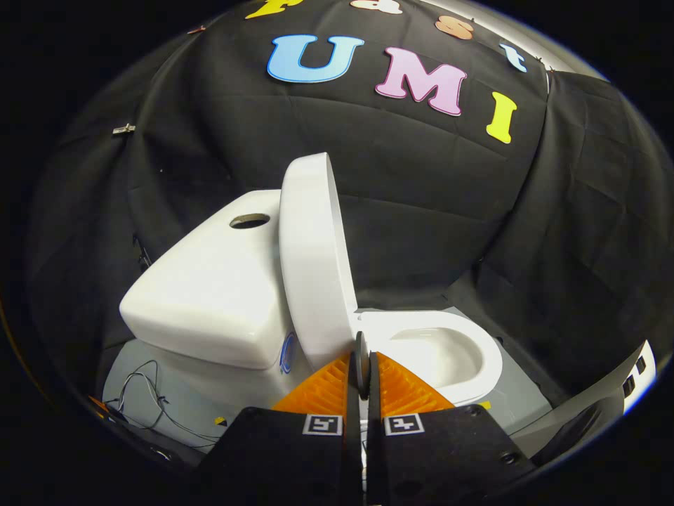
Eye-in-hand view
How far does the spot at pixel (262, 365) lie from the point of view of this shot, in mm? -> 114 mm
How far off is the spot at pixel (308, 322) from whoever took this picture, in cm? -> 13.0 cm
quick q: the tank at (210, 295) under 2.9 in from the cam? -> No
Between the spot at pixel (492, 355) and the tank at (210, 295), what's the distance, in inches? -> 22.9 in
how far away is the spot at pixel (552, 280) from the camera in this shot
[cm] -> 70.5 cm
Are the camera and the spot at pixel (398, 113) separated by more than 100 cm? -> No
